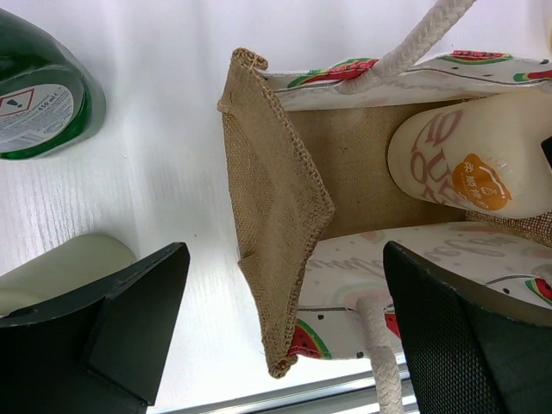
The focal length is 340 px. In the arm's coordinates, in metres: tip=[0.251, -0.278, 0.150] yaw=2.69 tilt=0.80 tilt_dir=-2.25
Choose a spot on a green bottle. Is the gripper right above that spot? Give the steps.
Green bottle: pixel (53, 101)
Spot straight below the gripper: (248, 215)
Offset right in the image ~ -0.110 m
Offset up in the image ~ 0.073 m
Image right, in the arm's axes = (cos(yaw), sin(yaw)) = (cos(2.69), sin(2.69)) = (-0.900, 0.436)
Image up, in the arm's axes = (-sin(yaw), cos(yaw)) = (-0.436, -0.900)
Move = offset right * image right + offset up * image up = -0.110 * (-0.900, 0.436) + 0.073 * (-0.436, -0.900) = (0.067, -0.114) m
Goal = tip + move = (0.251, -0.278) + (0.067, -0.114) = (0.318, -0.392) m
Length of the move = sqrt(0.067**2 + (-0.114)**2) = 0.132 m
Lined up (within 0.02 m)? 0.132 >= 0.02, so no
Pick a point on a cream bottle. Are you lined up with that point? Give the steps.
Cream bottle: pixel (478, 155)
Spot straight below the gripper: (248, 215)
Offset right in the image ~ 0.122 m
Offset up in the image ~ 0.044 m
Image right, in the arm's axes = (cos(yaw), sin(yaw)) = (cos(2.69), sin(2.69)) = (-0.900, 0.436)
Image up, in the arm's axes = (-sin(yaw), cos(yaw)) = (-0.436, -0.900)
Move = offset right * image right + offset up * image up = 0.122 * (-0.900, 0.436) + 0.044 * (-0.436, -0.900) = (-0.129, 0.014) m
Goal = tip + move = (0.251, -0.278) + (-0.129, 0.014) = (0.122, -0.264) m
Length of the move = sqrt((-0.129)**2 + 0.014**2) = 0.130 m
Lined up (within 0.02 m)? 0.130 >= 0.02, so no
